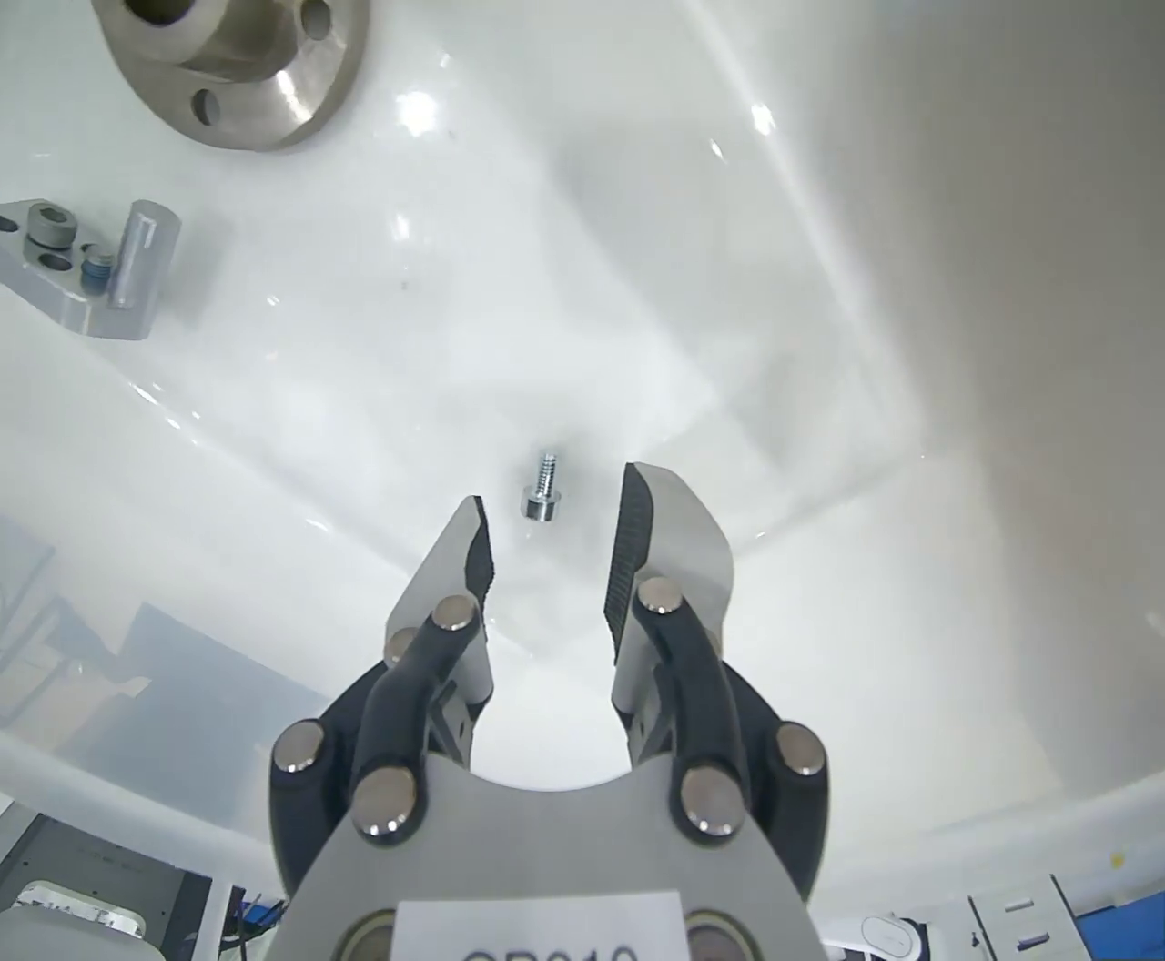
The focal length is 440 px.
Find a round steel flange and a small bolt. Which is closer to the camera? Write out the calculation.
Round steel flange: pixel (238, 64), depth ≈ 8.7 cm
Small bolt: pixel (543, 496), depth ≈ 15.3 cm
Comparison: 8.7 < 15.3
Closer to the camera: round steel flange
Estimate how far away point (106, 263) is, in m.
0.11
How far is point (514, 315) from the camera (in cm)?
12.2
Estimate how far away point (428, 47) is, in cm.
8.8
